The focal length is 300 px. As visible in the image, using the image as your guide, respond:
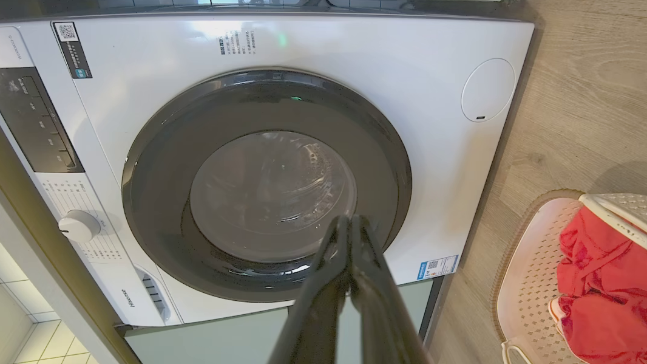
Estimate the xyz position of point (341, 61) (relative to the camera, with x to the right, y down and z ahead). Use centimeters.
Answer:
(2.7, -18.7, 46.0)

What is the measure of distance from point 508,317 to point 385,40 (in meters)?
0.498

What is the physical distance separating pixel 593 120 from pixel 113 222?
32.15 inches

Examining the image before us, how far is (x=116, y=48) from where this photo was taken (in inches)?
16.17

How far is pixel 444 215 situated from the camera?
2.225 feet

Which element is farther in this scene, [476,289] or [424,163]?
[476,289]

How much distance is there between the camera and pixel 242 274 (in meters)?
0.637

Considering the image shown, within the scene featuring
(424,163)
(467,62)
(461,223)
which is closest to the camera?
(467,62)

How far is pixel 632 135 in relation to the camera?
0.375 metres

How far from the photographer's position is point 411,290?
0.826 meters

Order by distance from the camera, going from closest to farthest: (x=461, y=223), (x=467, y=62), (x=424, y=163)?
1. (x=467, y=62)
2. (x=424, y=163)
3. (x=461, y=223)

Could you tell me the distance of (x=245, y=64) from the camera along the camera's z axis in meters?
0.440

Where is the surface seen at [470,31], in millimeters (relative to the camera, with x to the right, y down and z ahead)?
(243, -250, 471)

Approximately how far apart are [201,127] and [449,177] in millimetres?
484

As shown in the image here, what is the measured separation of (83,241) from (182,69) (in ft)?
1.183

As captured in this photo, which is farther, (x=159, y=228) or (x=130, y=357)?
(x=130, y=357)

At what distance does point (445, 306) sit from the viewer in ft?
3.111

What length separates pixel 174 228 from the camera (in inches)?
21.77

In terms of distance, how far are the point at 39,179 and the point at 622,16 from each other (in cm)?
91.4

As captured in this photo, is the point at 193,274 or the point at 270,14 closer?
the point at 270,14

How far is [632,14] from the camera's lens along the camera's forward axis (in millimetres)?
358

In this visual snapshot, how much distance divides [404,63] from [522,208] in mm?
394

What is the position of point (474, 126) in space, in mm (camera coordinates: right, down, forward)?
(297, -110, 564)
